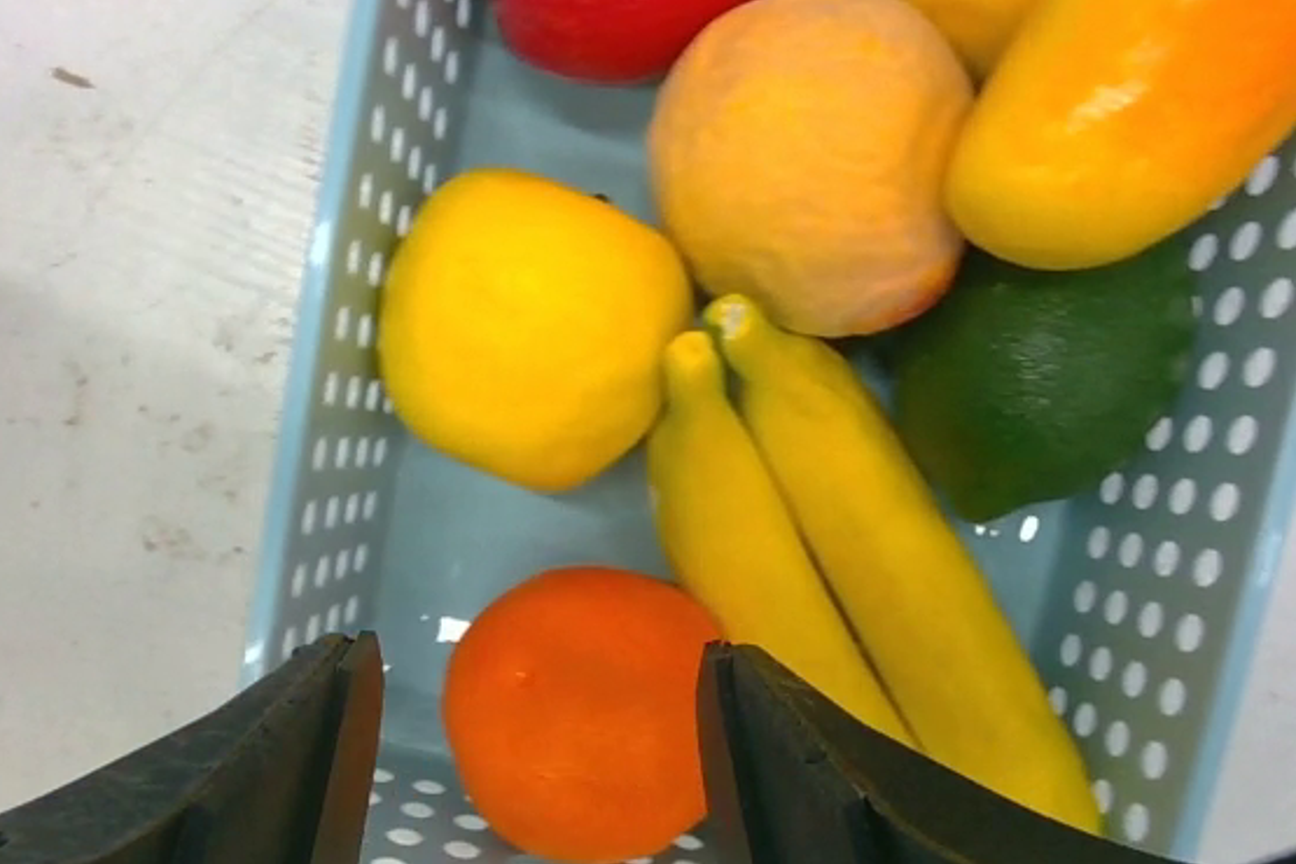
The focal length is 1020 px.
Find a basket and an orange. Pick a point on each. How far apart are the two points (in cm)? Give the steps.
Basket: at (1129, 568), depth ~ 25.1 cm
Orange: at (573, 671), depth ~ 23.2 cm
Gap across the image ~ 14.1 cm
Depth gap = 25.1 - 23.2 = 1.9 cm
Distance = sqrt(gap across the image**2 + depth gap**2) = sqrt(14.1**2 + 1.9**2) = 14.2 cm
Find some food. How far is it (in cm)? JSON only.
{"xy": [813, 99], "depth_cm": 21.1}
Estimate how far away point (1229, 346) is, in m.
0.226
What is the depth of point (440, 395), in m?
0.232
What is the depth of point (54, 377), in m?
0.309
